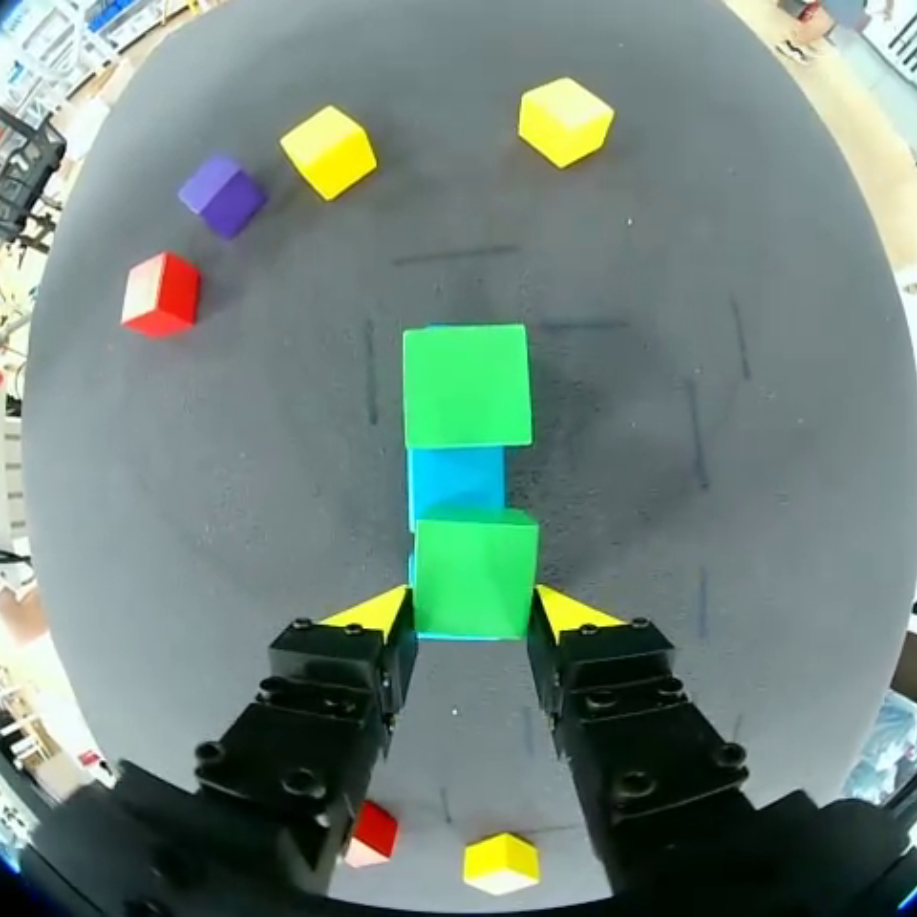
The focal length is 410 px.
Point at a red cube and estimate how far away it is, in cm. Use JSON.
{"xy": [161, 287], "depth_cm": 12.7}
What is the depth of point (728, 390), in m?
0.153
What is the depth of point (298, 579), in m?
0.152
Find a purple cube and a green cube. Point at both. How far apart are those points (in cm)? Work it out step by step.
Purple cube: pixel (220, 191), depth ~ 12.8 cm
Green cube: pixel (463, 371), depth ~ 9.5 cm
Gap across the image ~ 15.2 cm
Depth gap = 12.8 - 9.5 = 3.3 cm
Straight-line distance = sqrt(gap across the image**2 + depth gap**2) = sqrt(15.2**2 + 3.3**2) = 15.6 cm
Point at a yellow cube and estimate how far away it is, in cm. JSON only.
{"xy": [331, 151], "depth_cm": 13.0}
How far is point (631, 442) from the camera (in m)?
0.153
